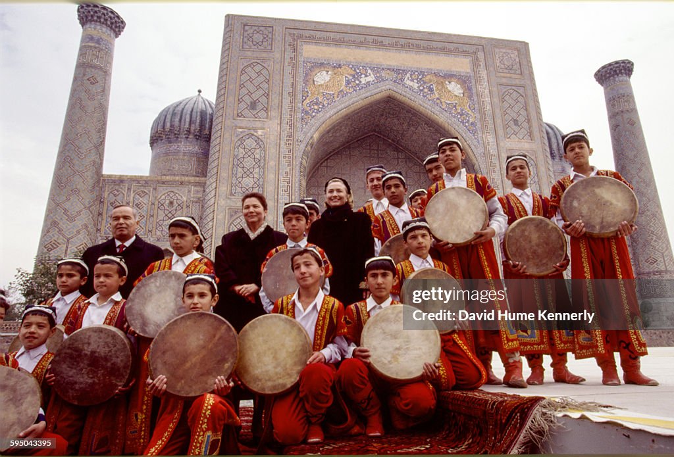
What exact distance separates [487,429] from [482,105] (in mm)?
9150

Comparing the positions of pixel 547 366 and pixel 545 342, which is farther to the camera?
pixel 547 366

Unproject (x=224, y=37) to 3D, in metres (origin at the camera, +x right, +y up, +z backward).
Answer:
(-2.42, 4.11, -9.50)

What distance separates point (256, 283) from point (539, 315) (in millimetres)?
1788

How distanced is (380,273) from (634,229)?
1777 mm

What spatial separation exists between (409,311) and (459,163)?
1397 millimetres

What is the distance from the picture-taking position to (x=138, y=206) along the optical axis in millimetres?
8984

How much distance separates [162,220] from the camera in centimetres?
891

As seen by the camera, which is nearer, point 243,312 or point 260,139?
point 243,312

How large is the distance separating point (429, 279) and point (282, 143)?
6.89 meters

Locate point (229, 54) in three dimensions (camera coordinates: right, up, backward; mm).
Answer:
(-2243, 3636, -9227)

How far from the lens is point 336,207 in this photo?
10.0 feet

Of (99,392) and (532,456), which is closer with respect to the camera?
(532,456)

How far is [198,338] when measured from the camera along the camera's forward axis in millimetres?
1787

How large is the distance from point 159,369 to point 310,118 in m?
7.81

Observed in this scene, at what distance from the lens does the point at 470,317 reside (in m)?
2.67

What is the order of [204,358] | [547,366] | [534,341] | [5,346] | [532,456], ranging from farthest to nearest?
[5,346]
[547,366]
[534,341]
[204,358]
[532,456]

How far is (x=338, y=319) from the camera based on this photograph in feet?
6.98

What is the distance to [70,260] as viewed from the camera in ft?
8.38

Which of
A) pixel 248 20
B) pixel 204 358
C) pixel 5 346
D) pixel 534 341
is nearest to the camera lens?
pixel 204 358

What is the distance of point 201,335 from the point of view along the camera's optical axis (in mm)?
1789

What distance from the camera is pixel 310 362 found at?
1.88 meters

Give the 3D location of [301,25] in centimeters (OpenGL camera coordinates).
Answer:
(-78, 448, -979)
